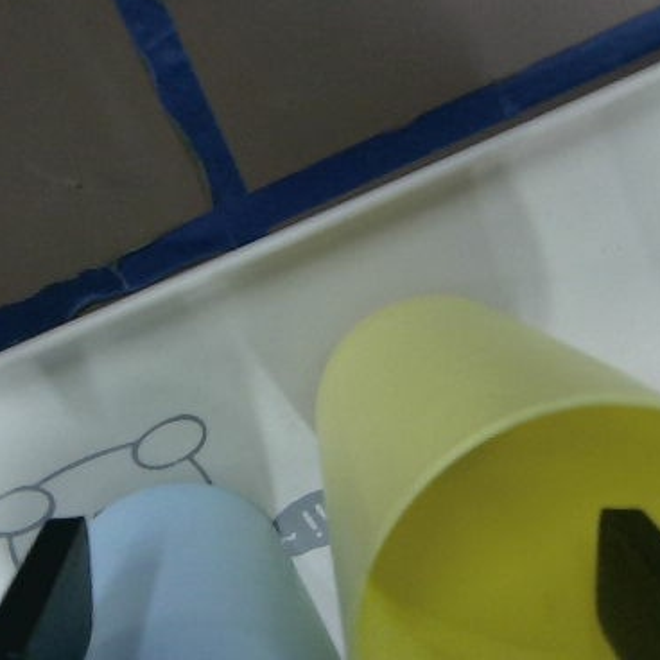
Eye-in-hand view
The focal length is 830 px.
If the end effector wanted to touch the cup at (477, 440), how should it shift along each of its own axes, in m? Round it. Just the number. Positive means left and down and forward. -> (-0.02, -0.03, -0.02)
